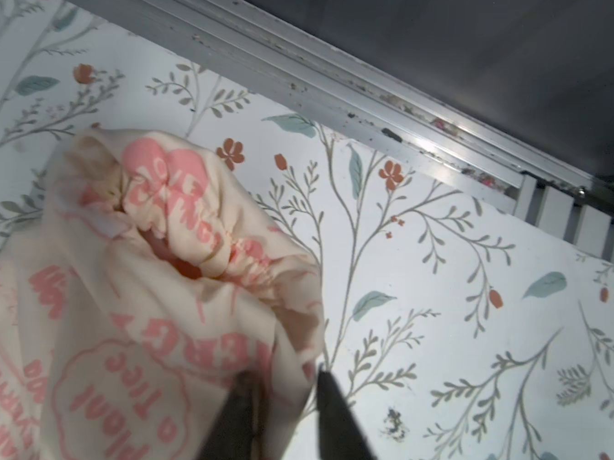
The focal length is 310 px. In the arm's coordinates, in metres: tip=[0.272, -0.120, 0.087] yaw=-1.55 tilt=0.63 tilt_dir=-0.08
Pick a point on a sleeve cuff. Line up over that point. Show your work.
Sleeve cuff: pixel (197, 250)
Spot straight below the gripper: (294, 391)
Error right in the image: about -0.039 m
Error up in the image: about 0.043 m
Image right, in the arm's axes = (cos(yaw), sin(yaw)) = (cos(-1.55), sin(-1.55)) = (0.021, -1.000)
Image up, in the arm's axes = (-sin(yaw), cos(yaw)) = (1.000, 0.021)
Move = error right * image right + error up * image up = -0.039 * (0.021, -1.000) + 0.043 * (1.000, 0.021) = (0.042, 0.040) m
Goal = tip + move = (0.272, -0.120) + (0.042, 0.040) = (0.314, -0.080) m
Length of the move = sqrt(0.042^2 + 0.040^2) = 0.058 m
Lined up before moving (within 0.02 m)? 0.058 >= 0.02, so no
